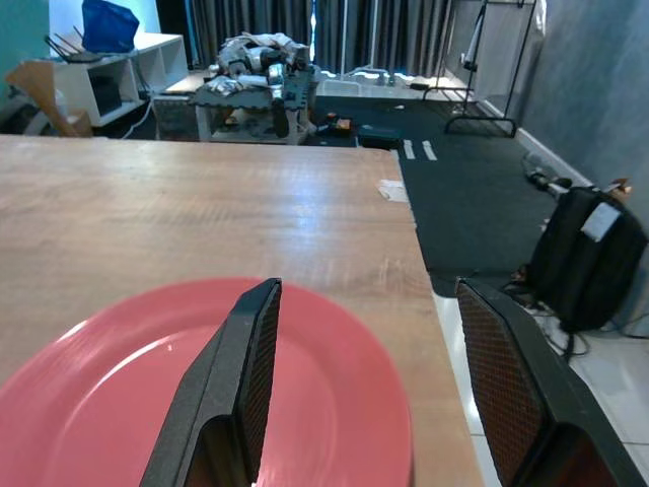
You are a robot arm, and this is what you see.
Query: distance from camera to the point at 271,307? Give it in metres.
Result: About 0.090 metres.
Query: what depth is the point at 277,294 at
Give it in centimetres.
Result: It's 9.8 centimetres away.
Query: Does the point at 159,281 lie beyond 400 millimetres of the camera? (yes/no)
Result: No.
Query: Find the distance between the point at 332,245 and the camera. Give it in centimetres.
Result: 35.8 centimetres from the camera.
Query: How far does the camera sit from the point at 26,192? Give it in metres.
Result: Depth: 0.436 metres.
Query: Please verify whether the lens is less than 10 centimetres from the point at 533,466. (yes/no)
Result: Yes.
